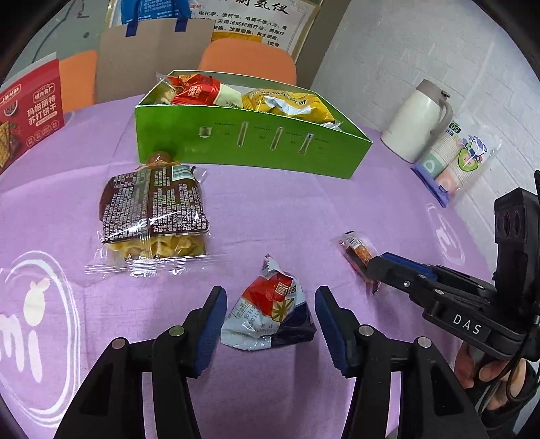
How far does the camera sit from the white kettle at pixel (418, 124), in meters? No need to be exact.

0.39 m.

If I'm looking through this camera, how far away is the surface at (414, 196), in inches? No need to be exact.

14 in.

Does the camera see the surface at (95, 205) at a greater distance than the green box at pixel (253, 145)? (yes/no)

No.

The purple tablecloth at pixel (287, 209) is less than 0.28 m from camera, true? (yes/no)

Yes.

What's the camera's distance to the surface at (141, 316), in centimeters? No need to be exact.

11 cm.

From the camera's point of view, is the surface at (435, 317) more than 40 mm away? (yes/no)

Yes.

